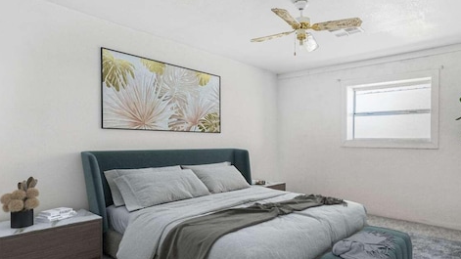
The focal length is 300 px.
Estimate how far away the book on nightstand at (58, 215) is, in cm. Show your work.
Endpoints: (35, 218), (76, 211)
Actual span: about 38.5 cm
Span in the image = sqrt((76 - 35)^2 + (218 - 211)^2) = 42 px
Distance from the camera = focal length * actual span / span in the image = 300 * 38.5 / 42 = 275.0 cm
